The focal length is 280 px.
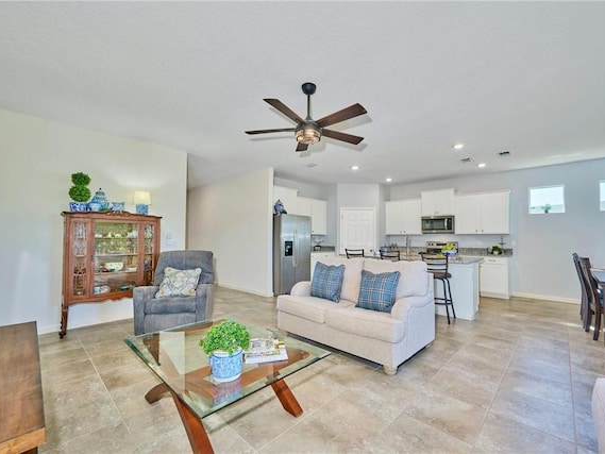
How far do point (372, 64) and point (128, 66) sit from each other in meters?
2.13

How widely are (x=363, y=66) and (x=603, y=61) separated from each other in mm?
1994

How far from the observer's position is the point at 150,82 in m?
2.73

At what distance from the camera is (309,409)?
202cm

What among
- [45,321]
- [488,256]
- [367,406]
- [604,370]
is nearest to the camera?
[367,406]

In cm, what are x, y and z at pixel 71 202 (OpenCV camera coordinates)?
(-299, -32, 374)

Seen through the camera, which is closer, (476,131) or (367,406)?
(367,406)

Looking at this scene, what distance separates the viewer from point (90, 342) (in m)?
3.35

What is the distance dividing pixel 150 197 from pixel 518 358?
17.3 ft

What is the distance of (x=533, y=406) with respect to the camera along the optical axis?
200 cm

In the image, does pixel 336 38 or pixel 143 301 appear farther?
pixel 143 301

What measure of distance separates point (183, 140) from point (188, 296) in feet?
7.89

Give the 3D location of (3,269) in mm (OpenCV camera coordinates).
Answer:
(-3554, 507, 3467)

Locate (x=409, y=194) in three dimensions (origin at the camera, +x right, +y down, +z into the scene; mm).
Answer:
(2943, -898, 7431)

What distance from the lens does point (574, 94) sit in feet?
8.91

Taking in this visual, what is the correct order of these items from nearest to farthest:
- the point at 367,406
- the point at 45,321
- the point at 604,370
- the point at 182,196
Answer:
the point at 367,406
the point at 604,370
the point at 45,321
the point at 182,196

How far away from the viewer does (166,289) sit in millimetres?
3453

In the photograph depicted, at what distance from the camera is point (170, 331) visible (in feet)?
8.30

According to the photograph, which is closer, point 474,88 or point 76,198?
point 474,88

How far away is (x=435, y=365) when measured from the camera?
8.83 feet

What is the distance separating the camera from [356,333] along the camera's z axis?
270 cm

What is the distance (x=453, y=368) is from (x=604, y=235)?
4.82 meters

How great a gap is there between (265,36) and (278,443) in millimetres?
2752
